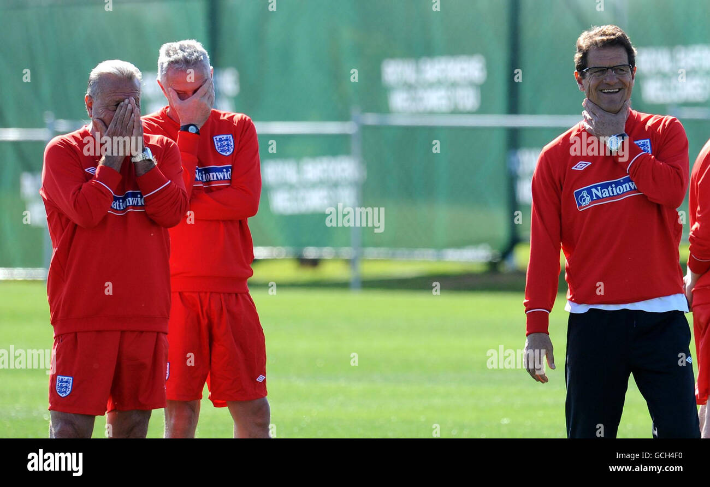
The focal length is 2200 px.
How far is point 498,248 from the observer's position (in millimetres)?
36094

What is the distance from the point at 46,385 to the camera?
20234 mm

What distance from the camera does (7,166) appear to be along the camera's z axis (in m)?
37.4

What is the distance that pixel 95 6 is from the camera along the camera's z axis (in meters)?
38.5

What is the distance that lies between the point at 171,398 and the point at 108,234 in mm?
1447

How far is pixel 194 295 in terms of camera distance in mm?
11609

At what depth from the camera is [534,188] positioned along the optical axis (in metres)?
10.6

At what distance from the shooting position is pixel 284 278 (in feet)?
130

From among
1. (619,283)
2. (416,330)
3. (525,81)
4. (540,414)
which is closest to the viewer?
(619,283)

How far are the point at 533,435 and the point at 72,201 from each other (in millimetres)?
6093

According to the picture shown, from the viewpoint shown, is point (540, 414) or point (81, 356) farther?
point (540, 414)

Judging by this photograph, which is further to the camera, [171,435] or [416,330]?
[416,330]

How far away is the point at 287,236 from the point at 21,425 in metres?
21.0

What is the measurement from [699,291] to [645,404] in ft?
21.7

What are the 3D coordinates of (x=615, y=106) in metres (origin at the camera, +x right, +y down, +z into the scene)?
(1.21, -0.63, 10.20)

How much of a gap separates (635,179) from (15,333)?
53.2 ft

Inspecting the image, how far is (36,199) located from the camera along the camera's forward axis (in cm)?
3694

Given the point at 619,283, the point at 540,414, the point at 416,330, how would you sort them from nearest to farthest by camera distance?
the point at 619,283 < the point at 540,414 < the point at 416,330

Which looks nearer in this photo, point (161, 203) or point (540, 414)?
point (161, 203)

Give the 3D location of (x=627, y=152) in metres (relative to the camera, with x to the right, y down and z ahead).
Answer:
(1.25, -0.42, 10.09)

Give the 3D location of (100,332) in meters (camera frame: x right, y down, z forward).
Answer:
(-1.18, 0.41, 10.16)

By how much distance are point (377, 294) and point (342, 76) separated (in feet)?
14.6

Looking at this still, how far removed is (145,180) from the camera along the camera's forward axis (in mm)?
10305
